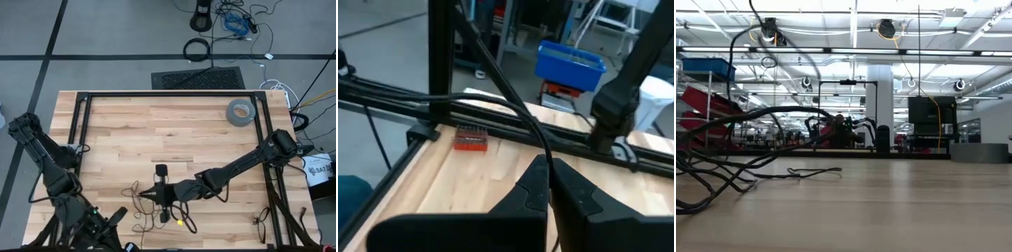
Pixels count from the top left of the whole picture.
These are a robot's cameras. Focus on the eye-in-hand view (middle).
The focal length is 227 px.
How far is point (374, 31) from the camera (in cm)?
263.2
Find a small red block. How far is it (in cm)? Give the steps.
Position in the image: (469, 138)
Edge pixels: (454, 138), (487, 139)
Size in pixels = √((487 − 454)² + (139 − 138)²) = 33 px
True size ≈ 6.3 cm
Distance from the camera = focal length × true size ÷ size in pixels = 227 × 6.3 ÷ 33 = 43.3 cm
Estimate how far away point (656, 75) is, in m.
2.361
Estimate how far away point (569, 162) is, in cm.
48.3
